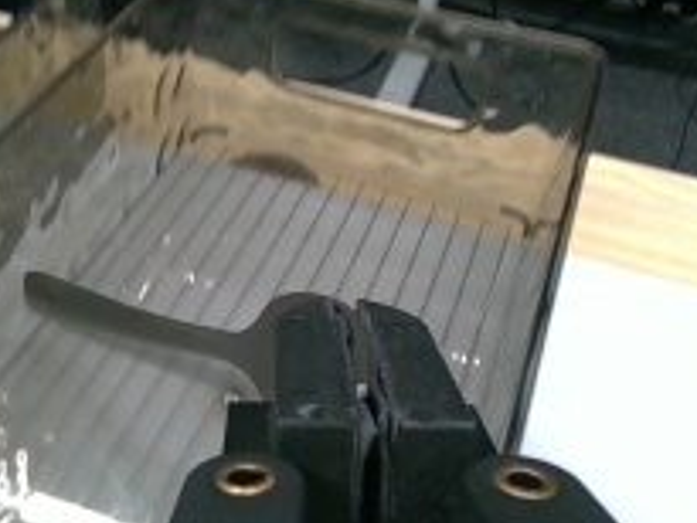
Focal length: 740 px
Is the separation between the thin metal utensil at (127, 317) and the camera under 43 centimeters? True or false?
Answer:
true
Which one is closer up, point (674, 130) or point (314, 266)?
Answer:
point (314, 266)
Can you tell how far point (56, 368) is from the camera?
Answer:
about 23.2 centimeters
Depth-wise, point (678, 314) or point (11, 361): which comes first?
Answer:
point (11, 361)
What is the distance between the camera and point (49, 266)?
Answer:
about 24.2 centimeters
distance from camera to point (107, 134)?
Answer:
about 25.4 centimeters
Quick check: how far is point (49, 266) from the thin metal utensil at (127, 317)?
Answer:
about 3.2 centimeters
